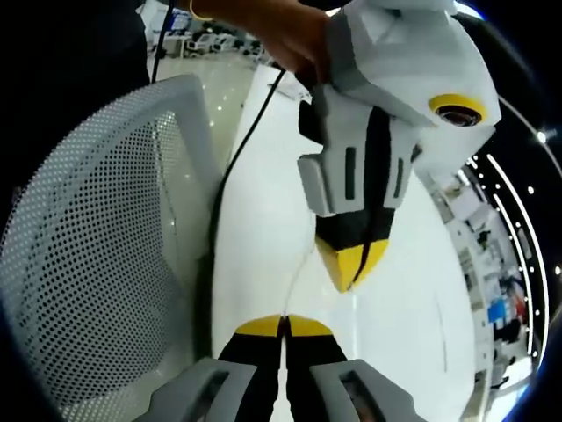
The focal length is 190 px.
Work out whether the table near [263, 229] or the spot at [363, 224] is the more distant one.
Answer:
The table near [263, 229] is the farther one.
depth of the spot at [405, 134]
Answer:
Approximately 8.8cm.
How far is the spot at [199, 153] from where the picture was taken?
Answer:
About 21.6cm from the camera.
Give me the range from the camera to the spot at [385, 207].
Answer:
10.6cm or so.
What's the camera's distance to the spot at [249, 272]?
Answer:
The spot at [249, 272] sits about 20.9cm away.
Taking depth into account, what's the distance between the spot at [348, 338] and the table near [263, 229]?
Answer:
The distance is about 19.5cm.
